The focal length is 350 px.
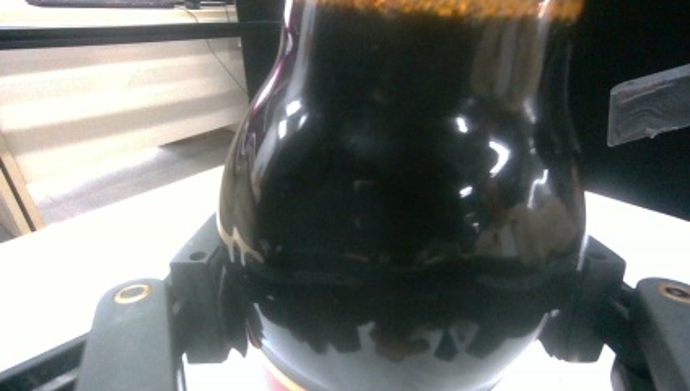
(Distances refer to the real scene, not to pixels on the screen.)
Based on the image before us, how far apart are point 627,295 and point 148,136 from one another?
1593 mm

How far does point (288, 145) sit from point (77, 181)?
1.710 metres

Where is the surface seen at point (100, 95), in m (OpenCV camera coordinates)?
(-0.847, -0.347, 1.209)

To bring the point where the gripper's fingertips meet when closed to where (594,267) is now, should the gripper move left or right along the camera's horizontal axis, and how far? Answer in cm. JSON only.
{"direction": "right", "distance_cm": 4.5}

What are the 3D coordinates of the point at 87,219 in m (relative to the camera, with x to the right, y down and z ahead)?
(-0.249, 0.022, 0.337)

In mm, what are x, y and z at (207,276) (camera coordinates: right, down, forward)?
(-31, 18, 79)

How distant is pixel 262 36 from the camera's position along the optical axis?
1.265 m

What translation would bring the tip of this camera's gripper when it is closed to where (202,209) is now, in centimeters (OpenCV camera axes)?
(-15.8, 0.7, 25.4)

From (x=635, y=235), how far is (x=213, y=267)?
0.409 meters

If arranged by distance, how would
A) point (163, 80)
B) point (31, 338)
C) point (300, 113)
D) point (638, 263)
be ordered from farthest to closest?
1. point (163, 80)
2. point (638, 263)
3. point (31, 338)
4. point (300, 113)

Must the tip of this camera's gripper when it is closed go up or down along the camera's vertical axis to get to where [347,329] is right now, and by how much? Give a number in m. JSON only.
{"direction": "down", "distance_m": 0.018}

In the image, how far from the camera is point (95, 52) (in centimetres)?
114.9

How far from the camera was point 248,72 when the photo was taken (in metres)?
1.410

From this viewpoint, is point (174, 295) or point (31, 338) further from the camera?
point (31, 338)

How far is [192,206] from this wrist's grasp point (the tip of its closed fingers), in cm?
30.7

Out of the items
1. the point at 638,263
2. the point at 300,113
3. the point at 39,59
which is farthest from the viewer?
the point at 39,59

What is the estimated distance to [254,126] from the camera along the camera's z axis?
6.7cm

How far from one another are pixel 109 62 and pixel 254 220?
1.447m

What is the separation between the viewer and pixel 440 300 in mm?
62

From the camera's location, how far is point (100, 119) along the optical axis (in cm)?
123.9

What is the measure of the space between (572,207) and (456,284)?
0.026 meters

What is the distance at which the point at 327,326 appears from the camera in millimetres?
67

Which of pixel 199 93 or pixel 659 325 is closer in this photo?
pixel 659 325

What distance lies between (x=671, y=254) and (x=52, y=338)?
483 millimetres

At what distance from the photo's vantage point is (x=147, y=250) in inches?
10.99

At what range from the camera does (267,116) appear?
64 millimetres

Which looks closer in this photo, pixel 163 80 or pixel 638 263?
pixel 638 263
